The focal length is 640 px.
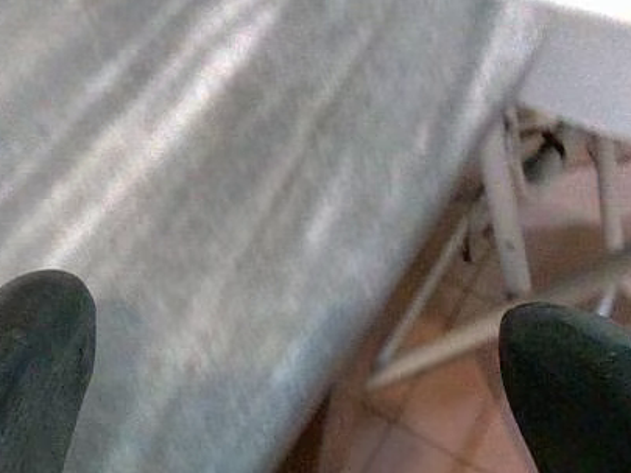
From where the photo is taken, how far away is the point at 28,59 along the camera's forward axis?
170mm

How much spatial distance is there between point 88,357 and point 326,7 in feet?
0.457

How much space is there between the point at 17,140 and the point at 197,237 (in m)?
0.055

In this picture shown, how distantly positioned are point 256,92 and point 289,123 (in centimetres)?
1.5

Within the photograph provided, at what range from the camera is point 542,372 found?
90 mm

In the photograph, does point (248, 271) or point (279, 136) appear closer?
point (248, 271)

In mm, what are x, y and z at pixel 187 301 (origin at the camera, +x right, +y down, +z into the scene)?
(-24, 12, 118)

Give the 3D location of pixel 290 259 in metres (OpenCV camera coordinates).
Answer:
(-0.005, 0.004, 0.127)

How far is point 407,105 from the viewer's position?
165mm

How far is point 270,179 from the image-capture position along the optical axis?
0.468 feet

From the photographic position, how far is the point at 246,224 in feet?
0.435

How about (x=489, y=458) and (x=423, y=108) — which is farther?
(x=489, y=458)

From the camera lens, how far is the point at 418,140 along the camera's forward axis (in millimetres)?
155

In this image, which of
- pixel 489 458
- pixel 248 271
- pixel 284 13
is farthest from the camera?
pixel 489 458

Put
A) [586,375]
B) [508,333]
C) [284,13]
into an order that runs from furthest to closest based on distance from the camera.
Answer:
[284,13], [508,333], [586,375]

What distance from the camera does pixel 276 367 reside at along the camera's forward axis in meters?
0.110

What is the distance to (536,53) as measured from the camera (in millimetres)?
190

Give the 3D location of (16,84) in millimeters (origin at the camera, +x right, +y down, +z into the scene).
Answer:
(-78, -40, 161)

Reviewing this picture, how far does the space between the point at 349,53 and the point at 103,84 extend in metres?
0.067

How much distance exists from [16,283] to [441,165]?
98 millimetres

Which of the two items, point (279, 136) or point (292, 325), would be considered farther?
point (279, 136)

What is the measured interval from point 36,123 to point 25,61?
0.030 m

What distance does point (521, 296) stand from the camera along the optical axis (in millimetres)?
691
